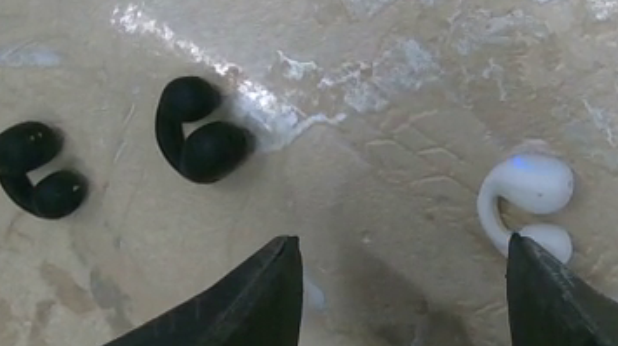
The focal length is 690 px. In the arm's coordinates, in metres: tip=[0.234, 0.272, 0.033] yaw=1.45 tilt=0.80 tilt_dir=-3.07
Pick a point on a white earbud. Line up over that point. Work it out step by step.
White earbud: pixel (537, 183)
Going straight down, the gripper lands at: (420, 231)
Error right in the picture ≈ 0.029 m
Error up in the picture ≈ 0.014 m
Picture right, in the arm's axes = (cos(yaw), sin(yaw)) = (cos(1.45), sin(1.45)) = (0.121, 0.993)
Picture up, in the arm's axes = (-sin(yaw), cos(yaw)) = (-0.993, 0.121)
Move = error right × picture right + error up × picture up = 0.029 × (0.121, 0.993) + 0.014 × (-0.993, 0.121) = (-0.010, 0.030) m
New position = tip + move = (0.234, 0.272) + (-0.010, 0.030) = (0.224, 0.302) m
Length of the move = √((-0.010)² + 0.030²) = 0.032 m
Lined up before the move (within 0.02 m)? 0.032 ≥ 0.02, so no
